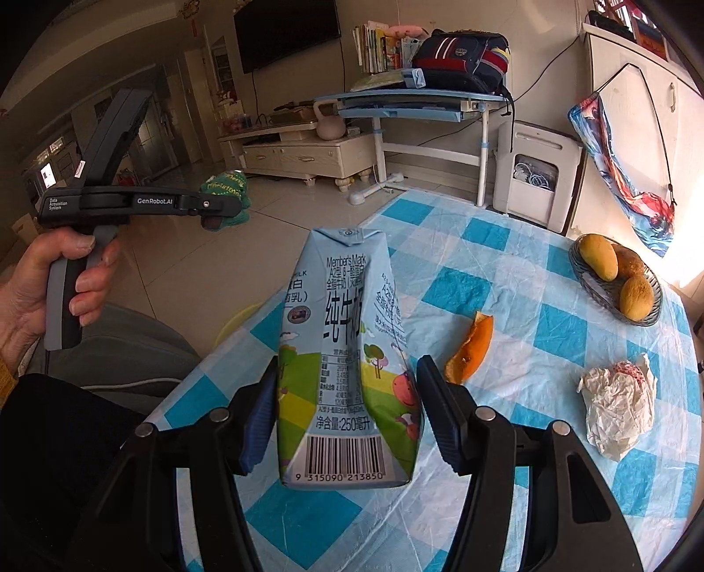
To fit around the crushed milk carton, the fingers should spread 50 millimeters.
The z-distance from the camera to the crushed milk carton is 86 millimeters.
